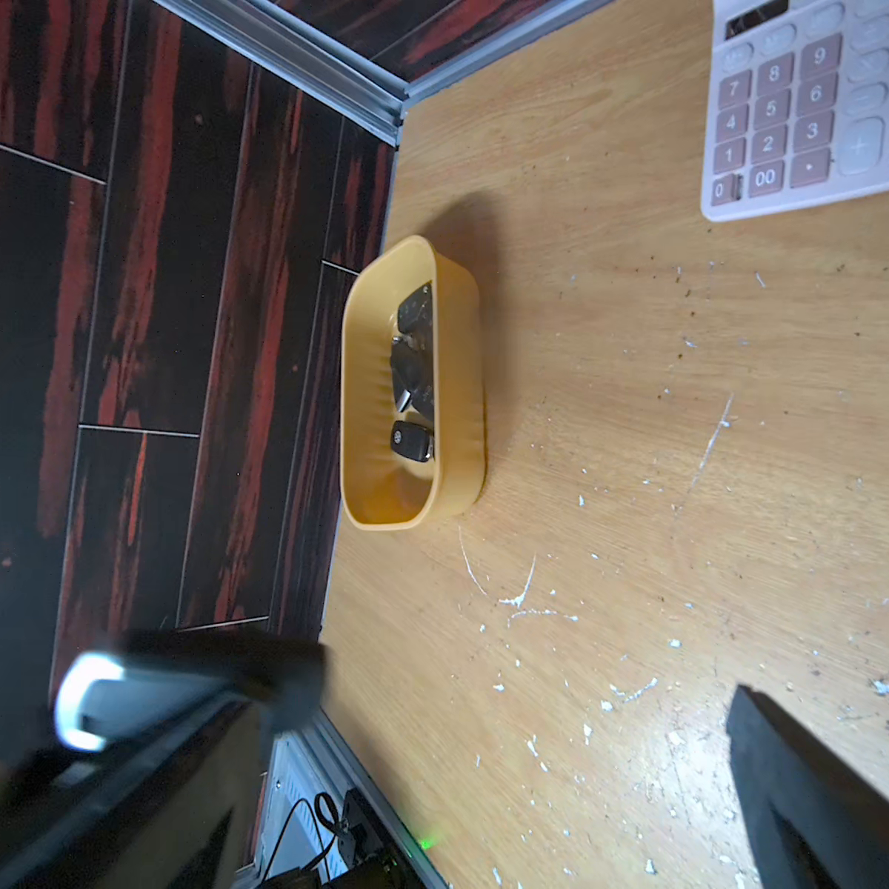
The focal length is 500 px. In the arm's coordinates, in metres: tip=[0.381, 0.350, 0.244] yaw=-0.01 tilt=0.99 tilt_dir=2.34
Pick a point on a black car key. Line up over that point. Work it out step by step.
Black car key: at (412, 439)
Where the gripper would land: (823, 607)
Gap right in the image: about -0.339 m
Gap up in the image: about 0.121 m
Image right, in the arm's axes = (cos(yaw), sin(yaw)) = (cos(-0.01), sin(-0.01)) = (1.000, -0.010)
Image up, in the arm's axes = (-sin(yaw), cos(yaw)) = (0.010, 1.000)
Move = gap right * image right + gap up * image up = -0.339 * (1.000, -0.010) + 0.121 * (0.010, 1.000) = (-0.338, 0.124) m
Goal = tip + move = (0.381, 0.350) + (-0.338, 0.124) = (0.043, 0.474) m
Length of the move = sqrt((-0.338)^2 + 0.124^2) = 0.360 m
Lined up before the move (within 0.02 m)? 0.360 >= 0.02, so no
